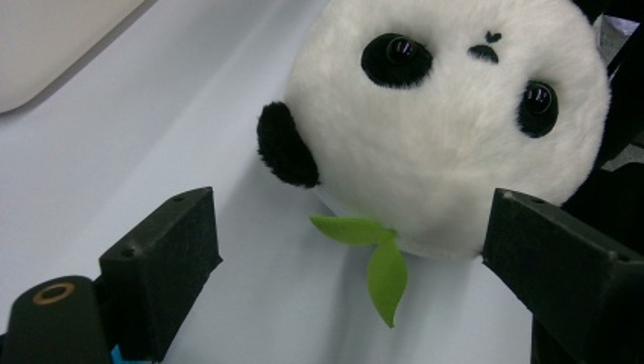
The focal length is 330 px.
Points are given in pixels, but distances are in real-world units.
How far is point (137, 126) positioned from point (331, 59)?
0.15 meters

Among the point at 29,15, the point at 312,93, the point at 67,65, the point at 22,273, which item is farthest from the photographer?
the point at 67,65

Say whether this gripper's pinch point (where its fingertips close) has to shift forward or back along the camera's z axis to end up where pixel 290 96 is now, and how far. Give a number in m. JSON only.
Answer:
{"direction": "forward", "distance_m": 0.024}

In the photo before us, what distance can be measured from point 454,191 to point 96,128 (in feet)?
0.71

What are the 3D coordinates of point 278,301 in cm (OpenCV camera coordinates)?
(-2.2, 6.1, 16.8)

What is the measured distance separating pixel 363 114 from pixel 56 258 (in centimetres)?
17.5

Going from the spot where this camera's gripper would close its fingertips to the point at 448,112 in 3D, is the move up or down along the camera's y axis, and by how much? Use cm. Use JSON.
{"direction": "up", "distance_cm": 2.9}

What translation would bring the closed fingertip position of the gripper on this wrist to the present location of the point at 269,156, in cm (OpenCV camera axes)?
(-3.1, -1.8, 2.0)

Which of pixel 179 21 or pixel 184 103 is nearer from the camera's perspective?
pixel 184 103

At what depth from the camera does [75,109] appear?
21.4 cm

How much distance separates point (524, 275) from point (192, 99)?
0.712 feet

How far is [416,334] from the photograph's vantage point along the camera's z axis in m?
0.17

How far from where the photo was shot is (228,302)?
166mm

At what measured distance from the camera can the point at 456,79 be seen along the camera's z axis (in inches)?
4.08

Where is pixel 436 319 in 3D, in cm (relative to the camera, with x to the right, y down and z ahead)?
(5.9, 7.1, 16.9)

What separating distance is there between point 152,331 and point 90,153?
7.03 inches

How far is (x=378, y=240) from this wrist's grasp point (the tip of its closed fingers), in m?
0.03

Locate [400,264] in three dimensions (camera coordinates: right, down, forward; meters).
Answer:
(0.031, 0.033, 0.132)

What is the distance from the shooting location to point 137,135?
0.21 m

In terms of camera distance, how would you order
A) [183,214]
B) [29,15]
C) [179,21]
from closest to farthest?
[183,214], [29,15], [179,21]

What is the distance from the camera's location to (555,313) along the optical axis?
6.6cm

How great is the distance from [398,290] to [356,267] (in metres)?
0.05

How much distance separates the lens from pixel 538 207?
0.07m

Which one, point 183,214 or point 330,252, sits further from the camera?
point 330,252

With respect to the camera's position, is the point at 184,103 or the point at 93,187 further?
the point at 184,103

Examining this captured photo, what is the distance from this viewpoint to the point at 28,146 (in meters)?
0.20

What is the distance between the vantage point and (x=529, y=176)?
115mm
